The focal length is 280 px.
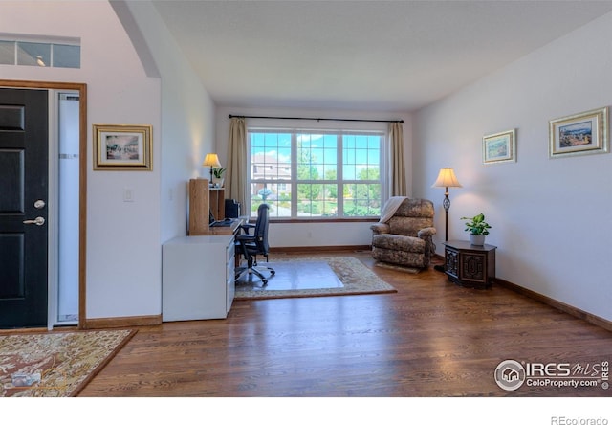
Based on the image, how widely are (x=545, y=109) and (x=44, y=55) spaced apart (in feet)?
15.4

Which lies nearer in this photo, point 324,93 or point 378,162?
point 324,93

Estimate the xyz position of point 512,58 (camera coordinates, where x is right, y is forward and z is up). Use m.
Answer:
(2.37, 3.17, 1.77)

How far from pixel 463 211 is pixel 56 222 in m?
4.80

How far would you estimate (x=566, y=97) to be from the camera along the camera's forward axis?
8.68 ft

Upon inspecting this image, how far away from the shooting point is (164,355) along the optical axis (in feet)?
6.31

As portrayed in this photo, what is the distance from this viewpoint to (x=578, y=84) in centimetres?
254

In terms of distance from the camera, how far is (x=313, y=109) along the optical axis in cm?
521

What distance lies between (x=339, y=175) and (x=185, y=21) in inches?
142

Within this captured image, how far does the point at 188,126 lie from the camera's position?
3248 millimetres

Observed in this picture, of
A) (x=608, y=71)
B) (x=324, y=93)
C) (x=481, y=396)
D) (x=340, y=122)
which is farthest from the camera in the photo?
(x=340, y=122)

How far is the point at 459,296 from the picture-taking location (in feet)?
10.0

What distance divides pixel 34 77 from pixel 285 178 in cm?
362

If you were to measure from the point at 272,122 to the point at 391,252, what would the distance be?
124 inches

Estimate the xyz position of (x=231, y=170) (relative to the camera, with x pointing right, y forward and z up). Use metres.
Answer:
(-1.34, 5.00, 0.75)

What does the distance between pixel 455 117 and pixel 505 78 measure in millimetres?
943

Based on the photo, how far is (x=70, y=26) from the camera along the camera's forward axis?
2232 mm

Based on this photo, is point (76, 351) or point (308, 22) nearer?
point (76, 351)

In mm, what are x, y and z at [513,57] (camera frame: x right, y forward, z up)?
(2375, 3145, 1763)

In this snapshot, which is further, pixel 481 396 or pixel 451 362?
pixel 451 362

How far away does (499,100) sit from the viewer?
136 inches

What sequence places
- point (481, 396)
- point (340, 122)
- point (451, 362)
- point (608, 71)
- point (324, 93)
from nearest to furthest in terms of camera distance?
point (481, 396) → point (451, 362) → point (608, 71) → point (324, 93) → point (340, 122)

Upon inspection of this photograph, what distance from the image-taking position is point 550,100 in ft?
9.20
